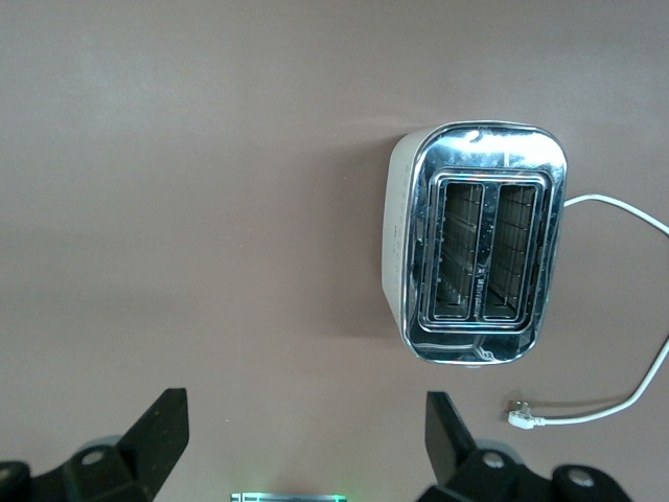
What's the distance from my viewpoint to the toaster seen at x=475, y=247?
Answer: Roughly 0.400m.
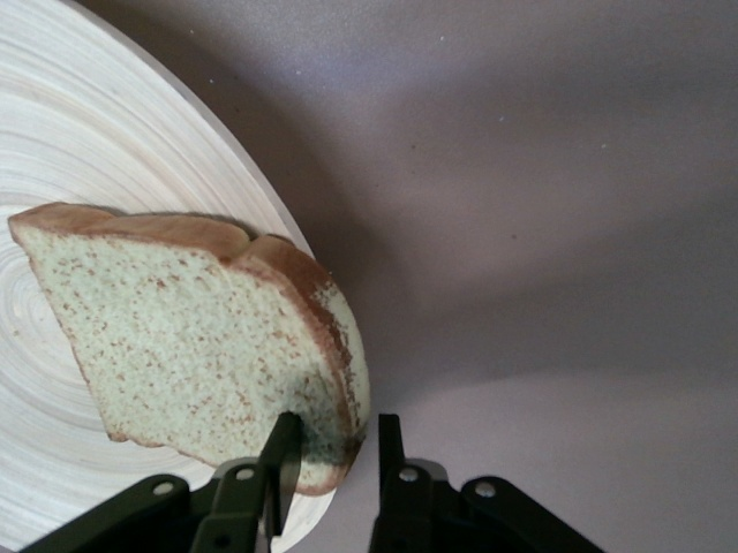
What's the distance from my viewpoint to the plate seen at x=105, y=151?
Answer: Roughly 0.160m.
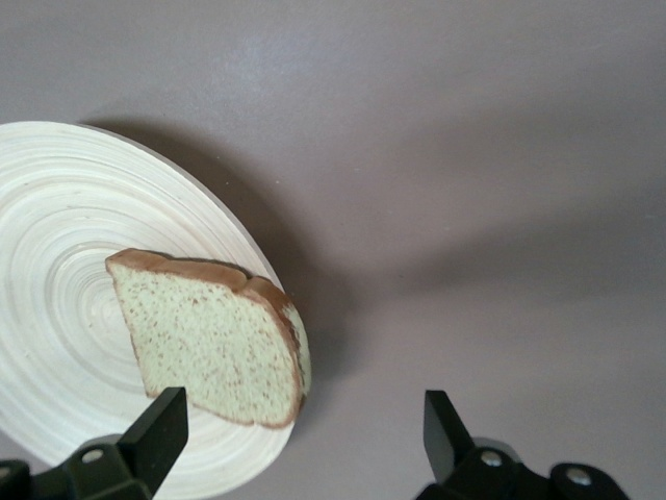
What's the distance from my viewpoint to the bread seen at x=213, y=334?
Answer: Roughly 0.253m.
